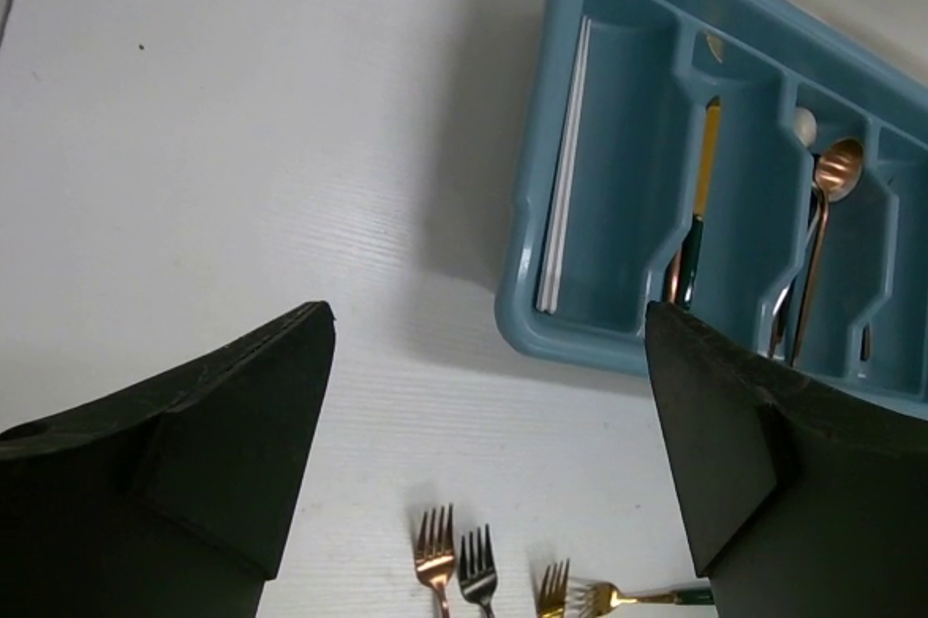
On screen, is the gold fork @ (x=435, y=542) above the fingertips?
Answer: no
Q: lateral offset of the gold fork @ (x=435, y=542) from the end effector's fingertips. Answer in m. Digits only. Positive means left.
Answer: 0.042
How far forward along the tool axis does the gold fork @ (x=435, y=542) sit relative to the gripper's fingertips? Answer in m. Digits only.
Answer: 0.023
